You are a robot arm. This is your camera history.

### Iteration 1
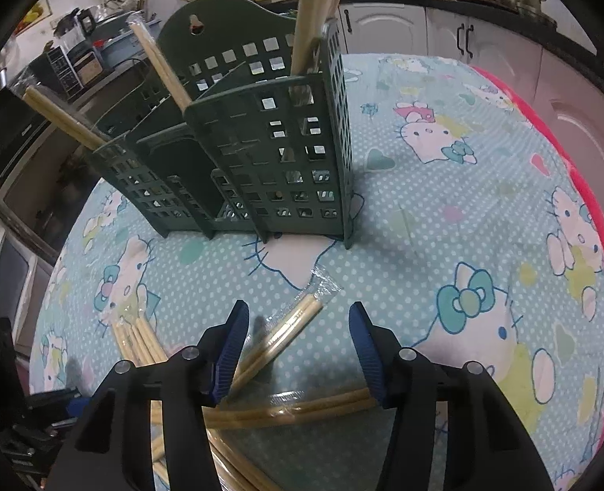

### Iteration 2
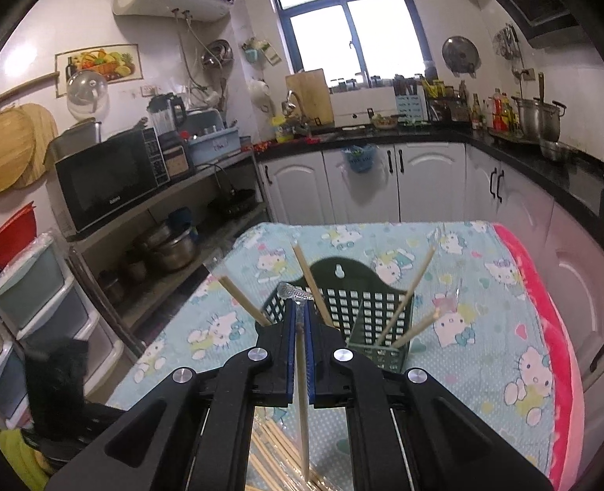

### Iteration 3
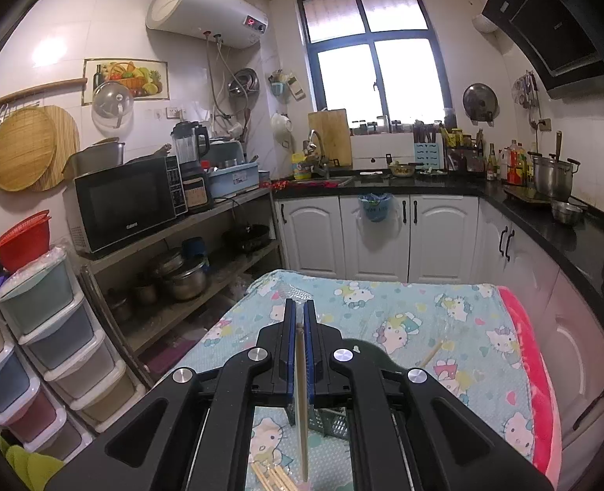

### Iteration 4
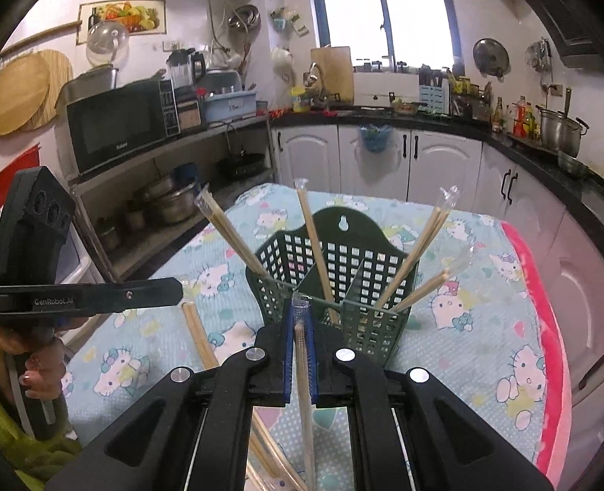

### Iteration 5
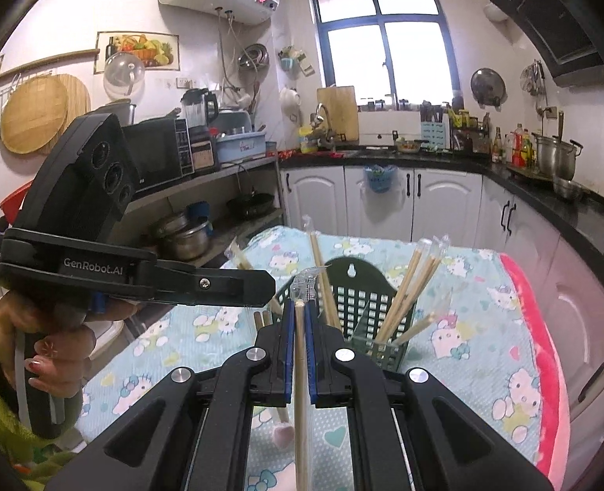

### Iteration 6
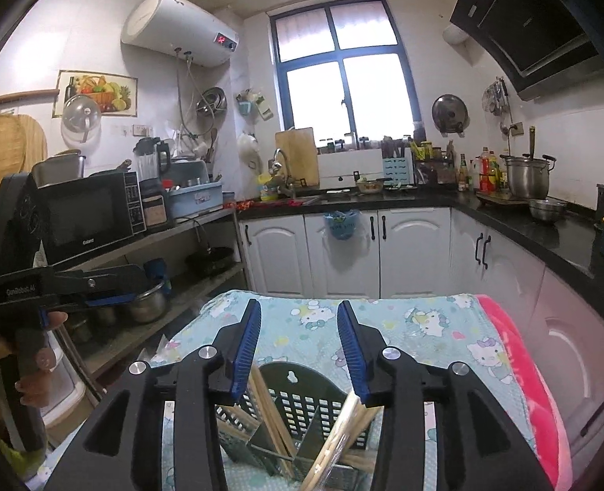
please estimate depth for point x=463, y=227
35.9 inches
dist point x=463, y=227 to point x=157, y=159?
55.8 inches
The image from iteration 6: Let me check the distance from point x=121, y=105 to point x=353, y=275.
67.0 inches
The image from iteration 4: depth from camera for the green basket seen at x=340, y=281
11.6 inches
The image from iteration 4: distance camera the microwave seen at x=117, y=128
22.0 inches
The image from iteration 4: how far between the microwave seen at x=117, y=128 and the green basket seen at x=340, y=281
33.2 inches
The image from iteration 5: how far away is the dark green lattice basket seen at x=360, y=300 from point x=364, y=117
68.4 inches
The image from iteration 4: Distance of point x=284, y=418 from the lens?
8.2 inches
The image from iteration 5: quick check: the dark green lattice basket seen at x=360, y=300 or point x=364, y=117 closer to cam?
the dark green lattice basket seen at x=360, y=300
